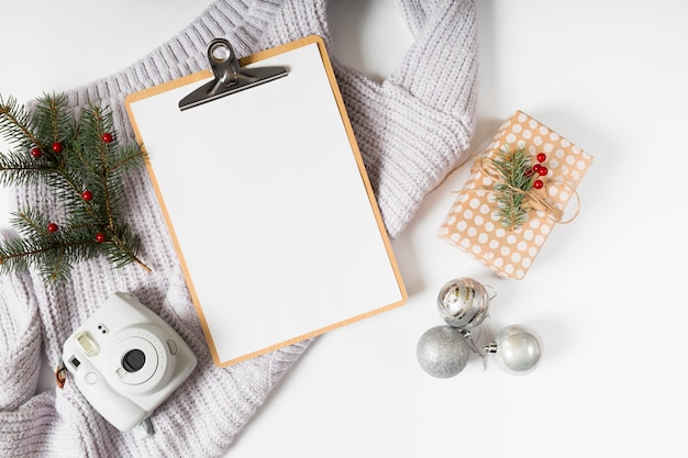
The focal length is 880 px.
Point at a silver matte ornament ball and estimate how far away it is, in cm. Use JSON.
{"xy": [517, 349], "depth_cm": 93.2}
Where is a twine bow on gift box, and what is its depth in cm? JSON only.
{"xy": [520, 187], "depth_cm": 93.5}
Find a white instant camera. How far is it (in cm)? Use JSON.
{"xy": [126, 360], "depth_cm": 89.9}
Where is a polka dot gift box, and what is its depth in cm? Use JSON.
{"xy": [529, 188], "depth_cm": 94.2}
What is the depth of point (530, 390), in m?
0.99
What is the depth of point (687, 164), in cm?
99.0
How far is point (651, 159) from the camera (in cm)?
99.1
